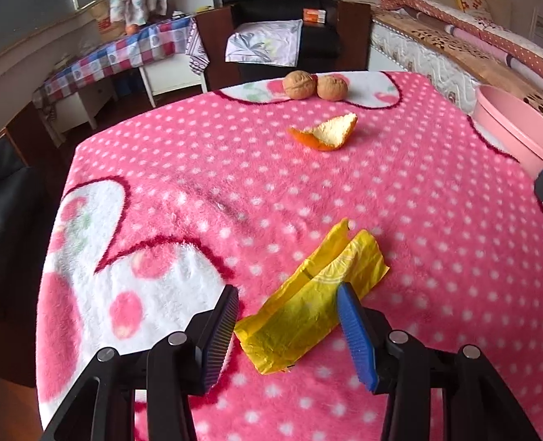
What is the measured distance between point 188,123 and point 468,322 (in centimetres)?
31.2

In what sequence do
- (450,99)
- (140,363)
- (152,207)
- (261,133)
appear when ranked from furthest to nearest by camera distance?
(450,99) > (261,133) > (152,207) > (140,363)

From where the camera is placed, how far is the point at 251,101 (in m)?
0.274

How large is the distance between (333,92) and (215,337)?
0.272 m

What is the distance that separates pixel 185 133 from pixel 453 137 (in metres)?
0.298

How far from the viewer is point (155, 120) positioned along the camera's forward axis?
10.53 inches

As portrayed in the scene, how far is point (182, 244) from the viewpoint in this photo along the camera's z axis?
0.552 ft

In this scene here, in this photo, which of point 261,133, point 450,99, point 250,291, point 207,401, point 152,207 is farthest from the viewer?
point 450,99

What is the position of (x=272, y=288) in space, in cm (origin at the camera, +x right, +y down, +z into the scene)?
(0.0, 4.0, 14.6)

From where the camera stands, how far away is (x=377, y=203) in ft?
0.583

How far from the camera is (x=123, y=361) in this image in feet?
0.216

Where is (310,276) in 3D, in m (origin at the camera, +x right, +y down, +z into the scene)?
(0.020, 0.029, 0.131)

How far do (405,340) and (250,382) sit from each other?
0.272ft

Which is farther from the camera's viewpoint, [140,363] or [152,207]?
[152,207]

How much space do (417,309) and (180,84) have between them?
1.629 meters

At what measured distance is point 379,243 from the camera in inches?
6.20

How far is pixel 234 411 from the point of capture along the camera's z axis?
10.3 centimetres

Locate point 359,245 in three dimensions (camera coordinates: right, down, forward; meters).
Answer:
(0.048, 0.014, 0.135)

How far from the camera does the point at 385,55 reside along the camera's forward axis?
100.4 cm

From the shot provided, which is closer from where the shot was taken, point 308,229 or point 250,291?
point 250,291

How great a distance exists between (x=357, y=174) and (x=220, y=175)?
113mm

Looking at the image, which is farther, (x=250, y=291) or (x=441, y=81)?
(x=441, y=81)

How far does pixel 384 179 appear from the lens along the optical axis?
0.193 metres
